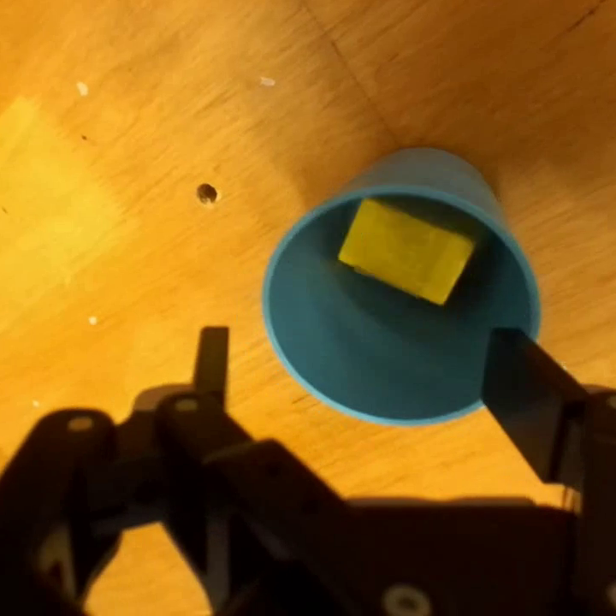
As a diptych made by cutting this image in two, which panel omits the yellow block seen at (407, 251), left or right?
Answer:
left
Suppose the image is cut in two down the middle and only the left piece is saved. Is the yellow block seen at (407, 251) in the saved piece?
Answer:
no
